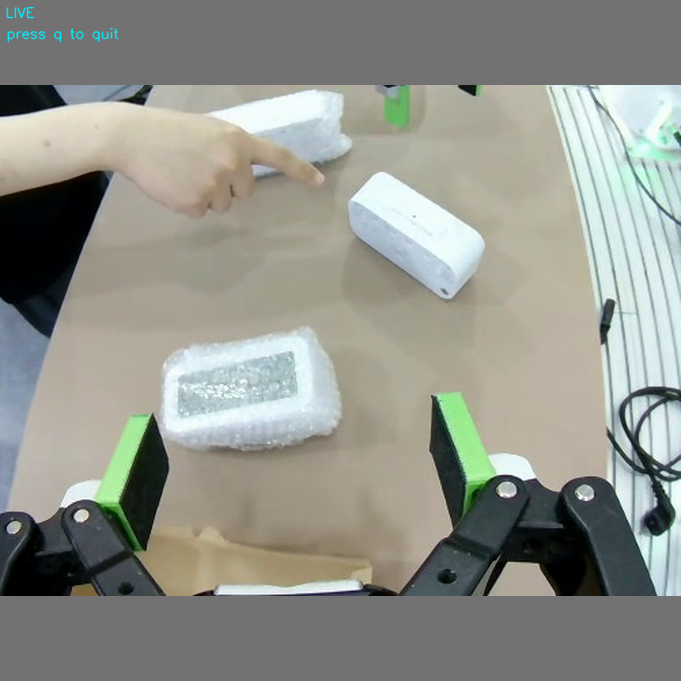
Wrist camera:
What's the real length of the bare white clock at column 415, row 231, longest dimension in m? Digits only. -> 0.137
